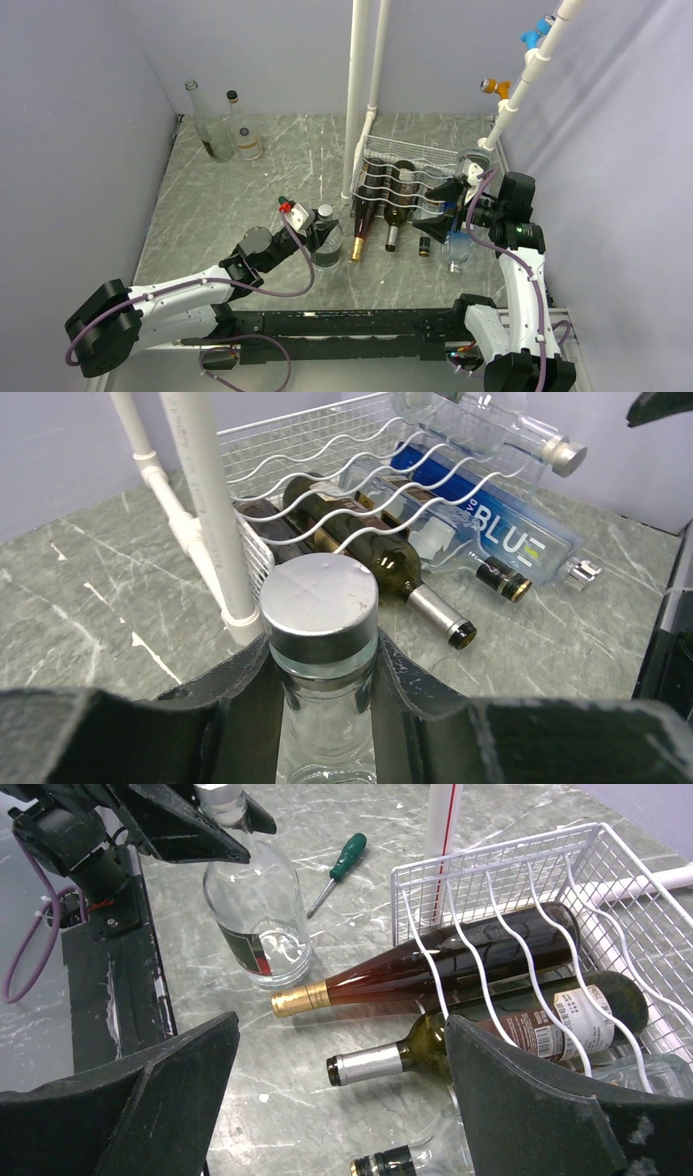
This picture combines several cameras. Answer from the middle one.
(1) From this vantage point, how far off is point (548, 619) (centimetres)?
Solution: 40.0
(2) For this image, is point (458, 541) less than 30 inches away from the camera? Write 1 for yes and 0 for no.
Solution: 1
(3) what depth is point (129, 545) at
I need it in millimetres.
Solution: 474
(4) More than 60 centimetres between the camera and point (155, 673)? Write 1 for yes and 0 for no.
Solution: 0
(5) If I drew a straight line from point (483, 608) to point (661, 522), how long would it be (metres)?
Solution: 0.401
